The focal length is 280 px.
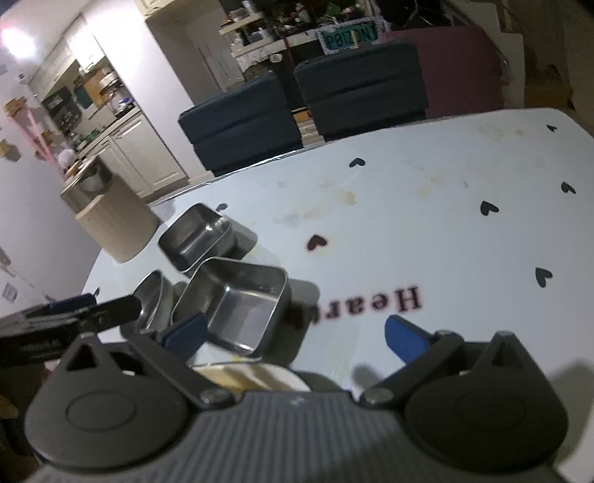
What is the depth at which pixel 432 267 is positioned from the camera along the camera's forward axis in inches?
10.86

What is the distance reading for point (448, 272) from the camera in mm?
264

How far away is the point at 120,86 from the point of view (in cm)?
162.8

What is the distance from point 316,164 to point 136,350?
17.71 inches

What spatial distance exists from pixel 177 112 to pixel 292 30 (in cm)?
105.2

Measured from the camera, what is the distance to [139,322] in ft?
1.165

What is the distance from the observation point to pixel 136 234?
0.508 meters

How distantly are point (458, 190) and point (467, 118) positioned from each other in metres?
0.234

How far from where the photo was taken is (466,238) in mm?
279

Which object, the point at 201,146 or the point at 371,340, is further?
the point at 201,146

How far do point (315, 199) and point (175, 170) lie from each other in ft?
7.315

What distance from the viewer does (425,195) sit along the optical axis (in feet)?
1.122

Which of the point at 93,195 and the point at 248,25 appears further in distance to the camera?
the point at 248,25

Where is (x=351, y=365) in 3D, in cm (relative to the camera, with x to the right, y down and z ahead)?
(4.8, 10.8, 24.3)

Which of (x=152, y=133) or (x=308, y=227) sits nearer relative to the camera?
(x=308, y=227)

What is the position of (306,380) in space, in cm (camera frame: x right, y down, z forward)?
(0.5, 12.5, 24.8)

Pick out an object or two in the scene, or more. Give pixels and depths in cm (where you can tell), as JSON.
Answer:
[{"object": "stacked ceramic bowls", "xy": [245, 373], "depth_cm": 22.0}, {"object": "white tablecloth", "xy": [445, 223], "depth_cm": 30.3}, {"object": "oval bowl", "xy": [152, 301]}]

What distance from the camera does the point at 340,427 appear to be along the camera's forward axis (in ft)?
0.161
